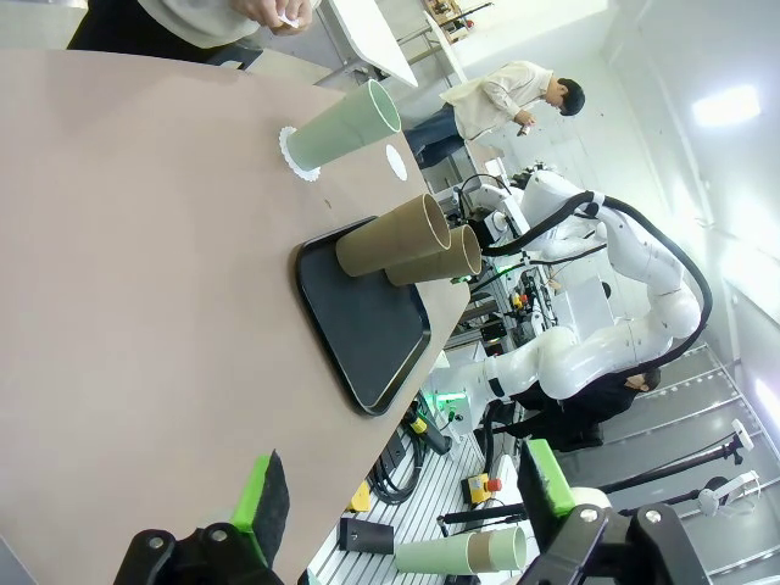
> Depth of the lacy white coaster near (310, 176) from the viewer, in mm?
Around 664 millimetres.
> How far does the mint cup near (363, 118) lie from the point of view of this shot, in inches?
That's 22.7 inches.
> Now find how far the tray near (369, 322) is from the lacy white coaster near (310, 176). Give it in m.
Roughly 0.248 metres.
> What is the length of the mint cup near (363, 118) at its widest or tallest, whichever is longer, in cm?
About 17.2 centimetres.
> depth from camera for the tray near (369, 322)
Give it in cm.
I'd estimate 69.0 centimetres.
